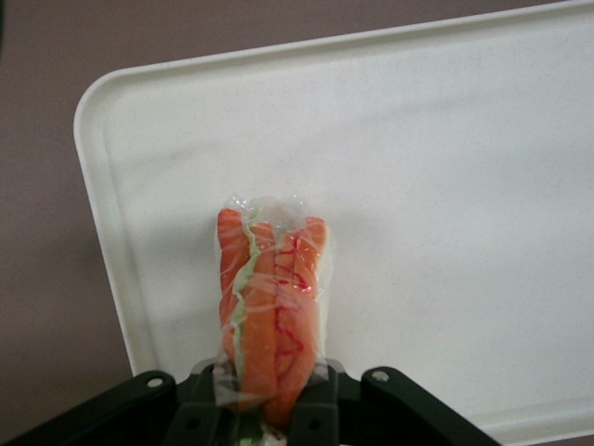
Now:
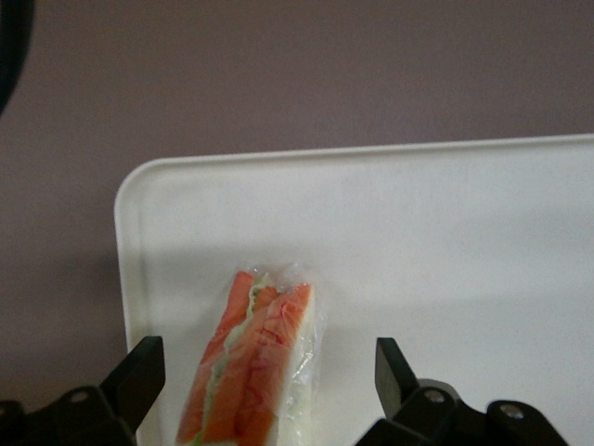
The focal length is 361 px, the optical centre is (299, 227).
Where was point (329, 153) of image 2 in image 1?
[315, 48]
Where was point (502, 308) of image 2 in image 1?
[525, 214]
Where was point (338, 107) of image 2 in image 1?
out of view
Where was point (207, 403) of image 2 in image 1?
moved
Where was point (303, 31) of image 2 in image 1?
out of view
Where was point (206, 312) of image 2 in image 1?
[195, 246]
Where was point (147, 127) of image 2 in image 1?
[99, 36]
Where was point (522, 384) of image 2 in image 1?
[549, 295]
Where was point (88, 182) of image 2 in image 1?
[41, 109]
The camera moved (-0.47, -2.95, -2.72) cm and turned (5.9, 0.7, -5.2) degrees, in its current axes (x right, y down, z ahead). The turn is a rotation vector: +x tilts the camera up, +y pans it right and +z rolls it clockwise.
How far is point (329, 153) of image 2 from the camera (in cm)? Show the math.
Same point in image 1: (315, 48)
Lens distortion: small
Corrected for the turn = (315, 48) rotated by (-5.9, -0.7, 5.2) degrees = (324, 94)
Parallax in y = 94 - 153 = -59 px
Pixels from centre = 94 - 227 = -133 px
Depth = (focal length * move down - pixels from centre * move ahead) / parallax = (361 * (-2.95) - (-133) * (-2.72)) / (-59) = (-1064.95 - 361.76) / (-59) = -1426.71 / (-59) = 24.2 cm
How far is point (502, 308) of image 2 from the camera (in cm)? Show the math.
Same point in image 1: (525, 214)
Lens distortion: small
Corrected for the turn = (525, 214) rotated by (-5.9, -0.7, 5.2) degrees = (518, 271)
Parallax in y = 271 - 308 = -37 px
Pixels from centre = 271 - 227 = 44 px
Depth = (focal length * move down - pixels from centre * move ahead) / parallax = (361 * (-2.95) - 44 * (-2.72)) / (-37) = (-1064.95 - (-119.68)) / (-37) = -945.27 / (-37) = 25.5 cm
